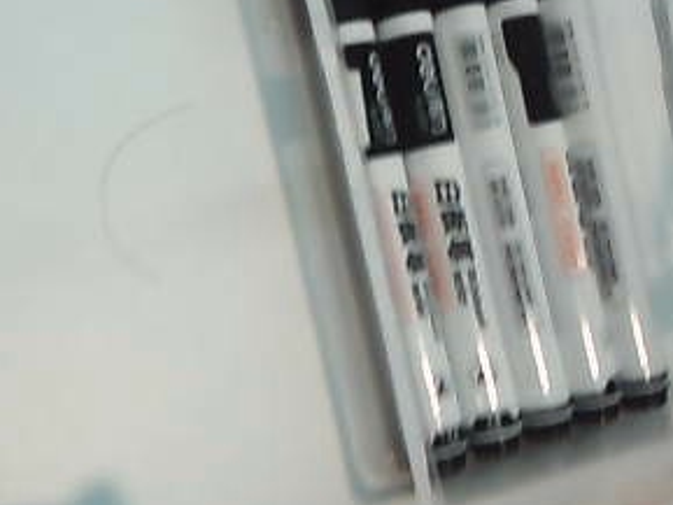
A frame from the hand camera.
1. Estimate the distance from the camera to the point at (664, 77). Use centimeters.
around 30.8 cm
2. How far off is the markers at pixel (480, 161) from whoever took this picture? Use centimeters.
around 26.1 cm
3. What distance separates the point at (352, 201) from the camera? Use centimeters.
around 25.0 cm
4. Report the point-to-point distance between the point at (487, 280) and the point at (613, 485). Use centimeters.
around 7.7 cm
